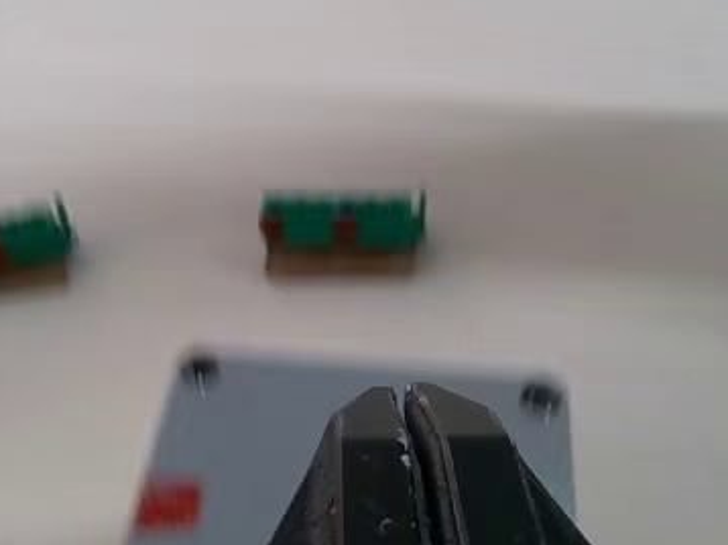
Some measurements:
Check whether the distance from the camera to the spot at pixel column 243, row 240 exceeds 0.1m. True or false?
=> True.
Is the spot at pixel column 432, row 186 nearer the camera than the spot at pixel column 218, row 489 is? True or false?
=> False.
distance from camera to the spot at pixel column 190, row 468, in metres?
=> 0.130m.
